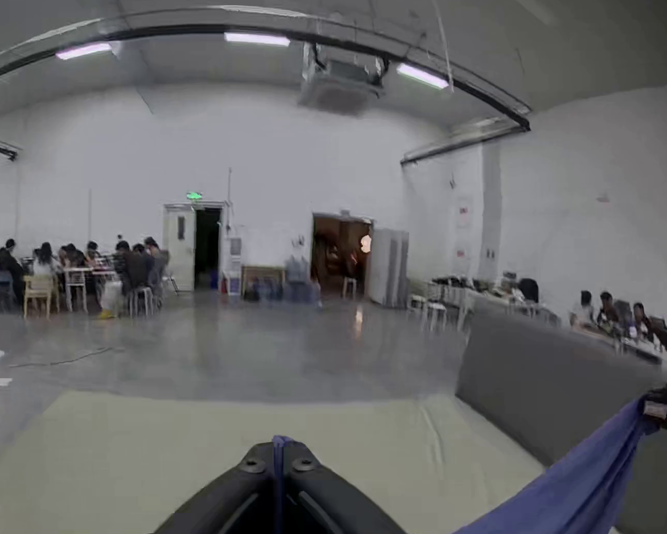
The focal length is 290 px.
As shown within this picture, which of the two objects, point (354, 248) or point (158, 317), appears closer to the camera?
point (158, 317)

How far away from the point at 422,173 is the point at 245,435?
8.31 m

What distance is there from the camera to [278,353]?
3.19m

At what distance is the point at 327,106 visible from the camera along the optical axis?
12.914 feet

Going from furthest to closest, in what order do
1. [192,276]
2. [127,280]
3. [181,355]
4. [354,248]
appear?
[354,248] > [192,276] > [127,280] > [181,355]

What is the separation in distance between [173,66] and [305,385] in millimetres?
7018

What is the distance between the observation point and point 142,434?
749 mm

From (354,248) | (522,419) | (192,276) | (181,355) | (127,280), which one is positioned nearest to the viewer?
(522,419)

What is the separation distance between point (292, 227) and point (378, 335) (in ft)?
11.70

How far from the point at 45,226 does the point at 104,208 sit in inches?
70.75

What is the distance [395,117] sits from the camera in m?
7.61

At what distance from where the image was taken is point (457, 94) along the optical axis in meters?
6.21

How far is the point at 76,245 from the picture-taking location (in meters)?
5.11

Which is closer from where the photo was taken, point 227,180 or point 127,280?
point 127,280

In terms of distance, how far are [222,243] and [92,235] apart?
3.25m

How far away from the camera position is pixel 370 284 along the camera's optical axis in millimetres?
7463

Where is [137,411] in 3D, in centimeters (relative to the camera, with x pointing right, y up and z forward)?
(-76.3, -55.9, 87.5)

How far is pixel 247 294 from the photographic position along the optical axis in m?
6.16

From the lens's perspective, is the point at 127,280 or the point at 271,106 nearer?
the point at 127,280

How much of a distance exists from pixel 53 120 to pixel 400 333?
31.072 feet

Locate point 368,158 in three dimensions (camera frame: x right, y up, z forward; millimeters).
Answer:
(989, 2840, 7445)

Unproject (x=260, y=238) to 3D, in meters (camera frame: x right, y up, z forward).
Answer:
(-1.678, 0.683, 6.668)

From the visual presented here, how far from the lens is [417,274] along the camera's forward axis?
8.01 meters
